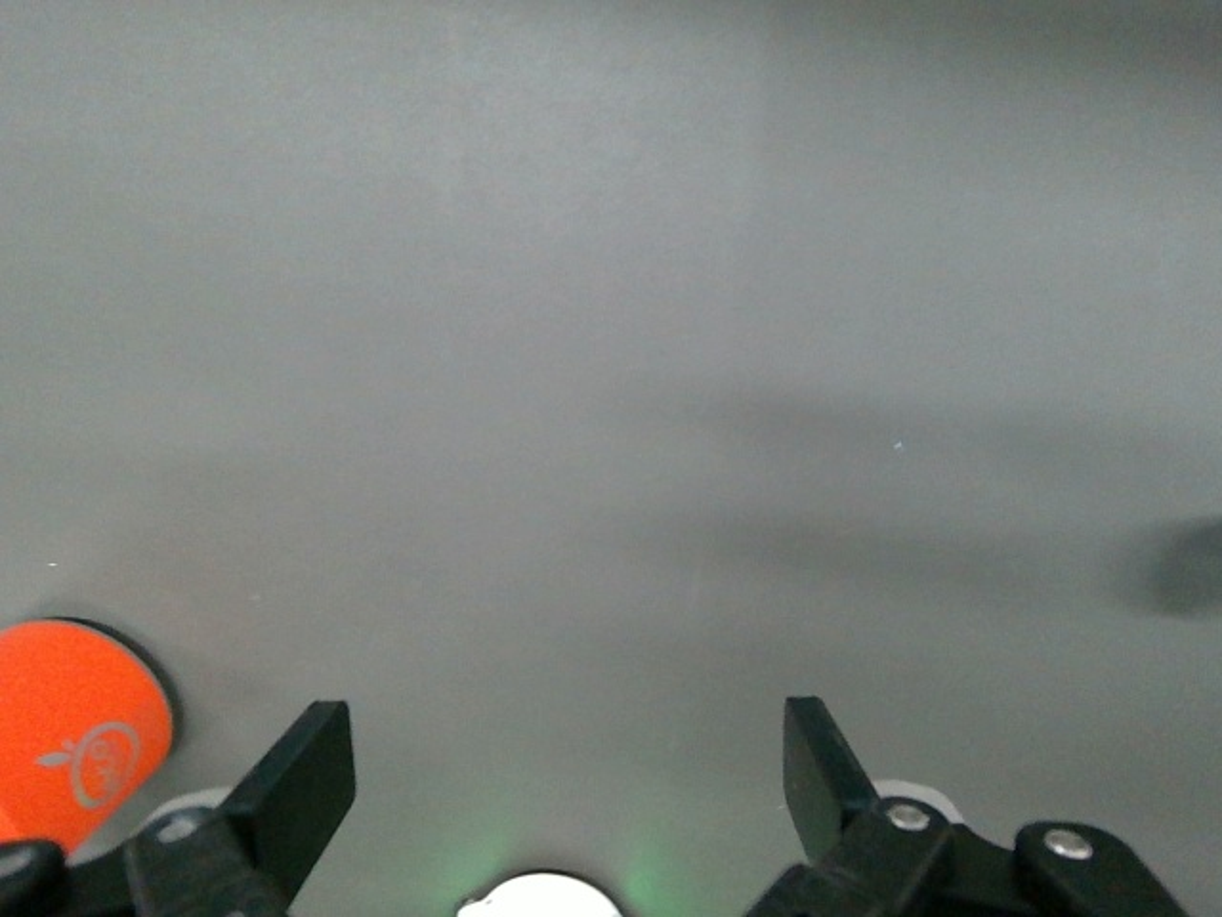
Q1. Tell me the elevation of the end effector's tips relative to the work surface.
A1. 41.1cm

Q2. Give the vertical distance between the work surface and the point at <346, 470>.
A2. 0.0cm

